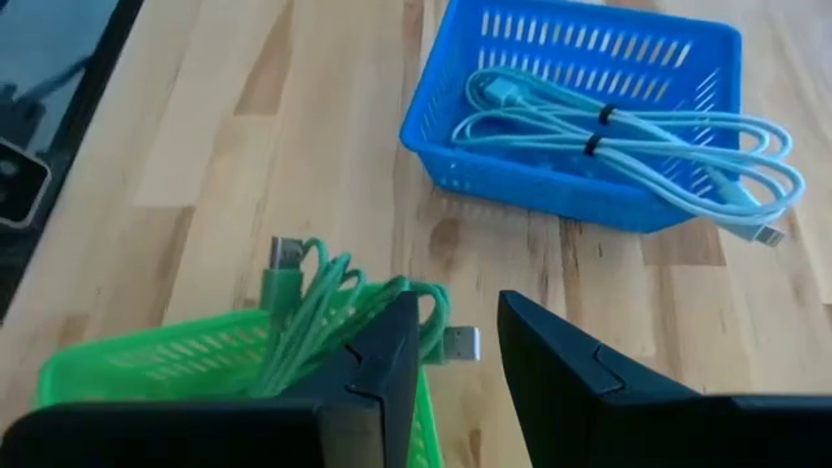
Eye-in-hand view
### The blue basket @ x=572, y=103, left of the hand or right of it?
Right.

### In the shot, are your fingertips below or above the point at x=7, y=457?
Above.

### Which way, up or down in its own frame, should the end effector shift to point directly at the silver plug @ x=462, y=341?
Down.

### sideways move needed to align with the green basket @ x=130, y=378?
Left 15.0 centimetres.

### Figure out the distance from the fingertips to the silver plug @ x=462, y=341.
About 4.5 centimetres.

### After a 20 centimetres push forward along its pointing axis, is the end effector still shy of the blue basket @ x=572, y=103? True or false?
False.

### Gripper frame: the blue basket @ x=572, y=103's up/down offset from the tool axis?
Up 4.2 centimetres.

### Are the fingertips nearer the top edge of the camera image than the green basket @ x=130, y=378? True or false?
True.

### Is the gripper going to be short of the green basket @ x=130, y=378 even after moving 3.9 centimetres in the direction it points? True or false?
True.

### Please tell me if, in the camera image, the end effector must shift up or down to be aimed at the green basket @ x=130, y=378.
Down.

